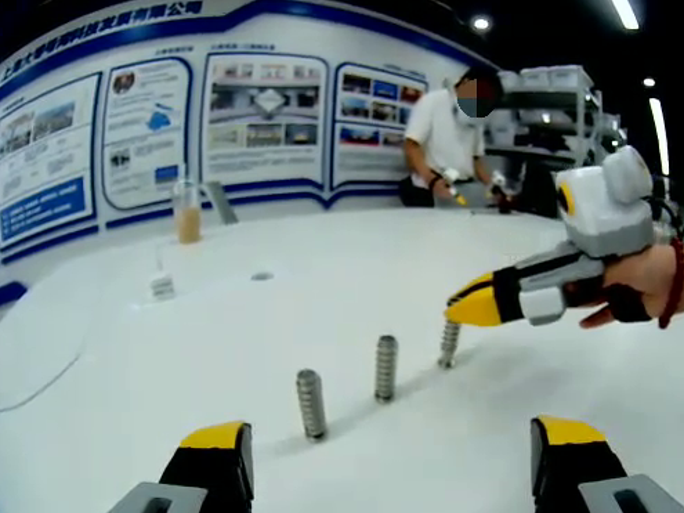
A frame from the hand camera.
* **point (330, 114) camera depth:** 217 centimeters
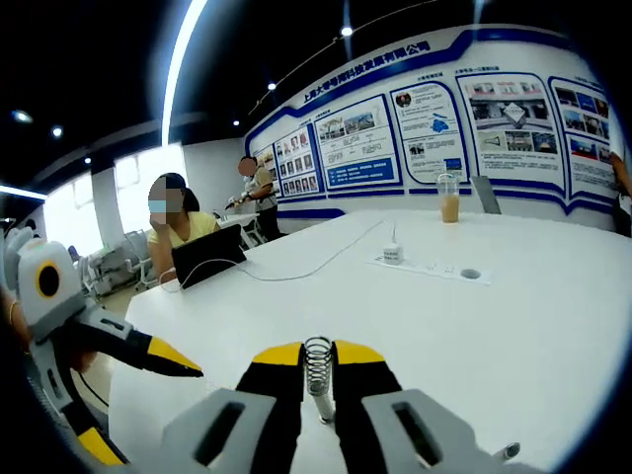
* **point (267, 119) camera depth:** 341 centimeters
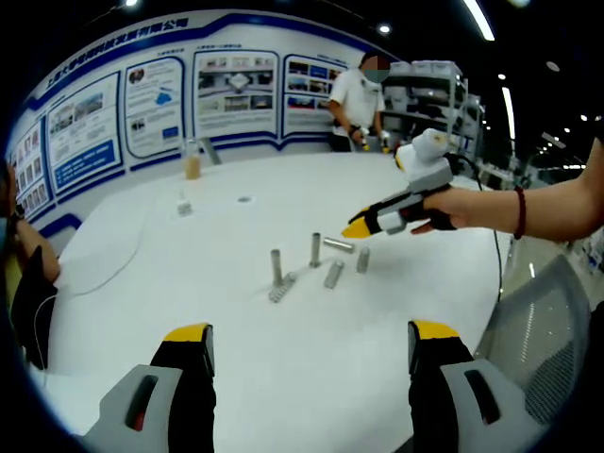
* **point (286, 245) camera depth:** 37 centimeters
